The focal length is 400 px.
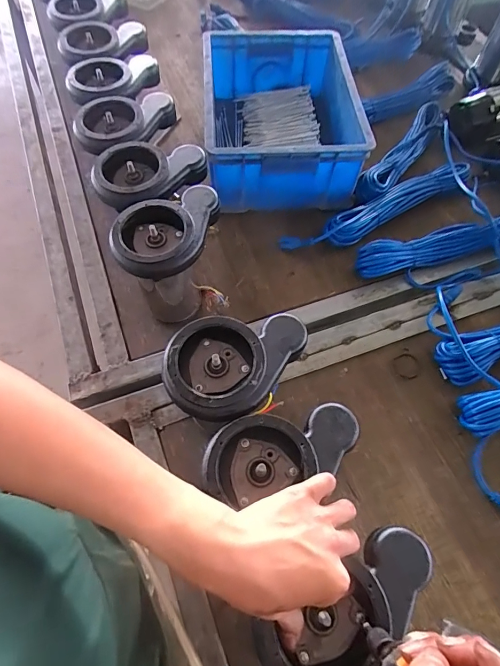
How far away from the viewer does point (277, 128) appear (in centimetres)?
93.9

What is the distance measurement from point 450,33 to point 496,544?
1.36 meters

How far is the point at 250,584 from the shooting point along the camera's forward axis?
27.8cm

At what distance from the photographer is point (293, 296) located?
72.2 centimetres

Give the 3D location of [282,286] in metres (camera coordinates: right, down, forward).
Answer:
(0.061, -0.087, 0.732)

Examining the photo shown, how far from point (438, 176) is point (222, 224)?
462 mm

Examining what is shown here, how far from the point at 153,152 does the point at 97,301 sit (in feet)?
0.88

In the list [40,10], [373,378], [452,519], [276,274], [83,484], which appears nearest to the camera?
[83,484]

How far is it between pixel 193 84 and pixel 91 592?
1.18m

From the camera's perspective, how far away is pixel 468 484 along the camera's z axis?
22.58 inches

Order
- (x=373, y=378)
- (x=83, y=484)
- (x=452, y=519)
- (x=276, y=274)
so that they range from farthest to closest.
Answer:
(x=276, y=274), (x=373, y=378), (x=452, y=519), (x=83, y=484)

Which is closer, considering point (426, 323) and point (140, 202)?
point (140, 202)

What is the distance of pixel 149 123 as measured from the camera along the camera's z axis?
26.49 inches

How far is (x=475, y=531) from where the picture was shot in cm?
54.3

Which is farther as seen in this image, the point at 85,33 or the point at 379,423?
the point at 85,33

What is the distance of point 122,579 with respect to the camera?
39.8 centimetres

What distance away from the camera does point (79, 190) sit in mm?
808

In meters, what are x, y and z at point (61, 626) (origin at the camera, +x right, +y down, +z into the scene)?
(-0.130, 0.203, 0.274)

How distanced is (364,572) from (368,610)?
1.39 inches

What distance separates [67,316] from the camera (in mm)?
675

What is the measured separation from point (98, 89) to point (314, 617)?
0.81 m

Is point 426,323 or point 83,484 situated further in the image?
point 426,323

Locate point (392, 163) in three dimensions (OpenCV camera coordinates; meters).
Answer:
(0.312, -0.373, 0.867)
